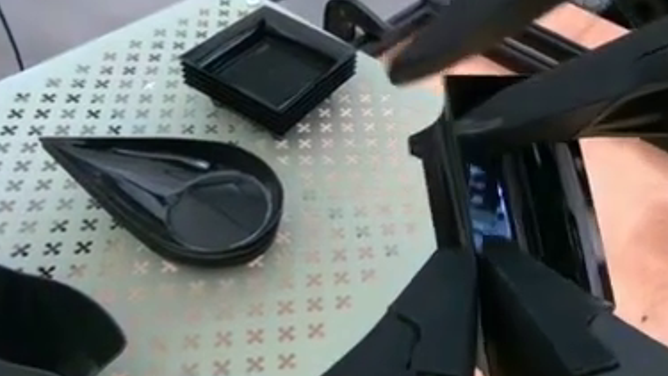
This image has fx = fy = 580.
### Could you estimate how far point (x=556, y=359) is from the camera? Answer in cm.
Somewhere near 6.1 cm.

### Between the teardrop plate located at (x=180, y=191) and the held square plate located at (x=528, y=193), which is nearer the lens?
The held square plate is closer to the camera.

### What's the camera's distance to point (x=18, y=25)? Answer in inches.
The camera is 78.8 in from point (x=18, y=25).

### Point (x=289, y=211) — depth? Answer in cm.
It's 26.2 cm away.

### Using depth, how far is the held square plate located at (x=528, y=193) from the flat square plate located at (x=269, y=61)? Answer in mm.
The distance is about 200 mm.

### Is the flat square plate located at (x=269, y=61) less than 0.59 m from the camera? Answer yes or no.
yes

